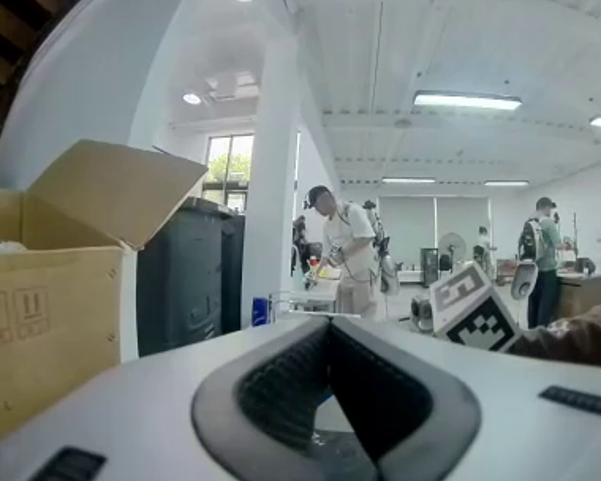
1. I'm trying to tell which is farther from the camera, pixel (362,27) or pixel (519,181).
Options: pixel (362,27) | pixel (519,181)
pixel (519,181)
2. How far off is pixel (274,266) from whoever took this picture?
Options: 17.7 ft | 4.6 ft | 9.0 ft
4.6 ft
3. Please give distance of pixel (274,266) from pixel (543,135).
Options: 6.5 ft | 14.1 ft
14.1 ft
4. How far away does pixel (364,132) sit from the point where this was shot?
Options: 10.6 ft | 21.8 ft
10.6 ft
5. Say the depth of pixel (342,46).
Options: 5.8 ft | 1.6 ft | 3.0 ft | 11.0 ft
5.8 ft
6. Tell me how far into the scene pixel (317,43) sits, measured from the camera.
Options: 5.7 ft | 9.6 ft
5.7 ft
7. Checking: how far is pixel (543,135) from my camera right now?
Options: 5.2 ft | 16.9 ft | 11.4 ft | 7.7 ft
7.7 ft
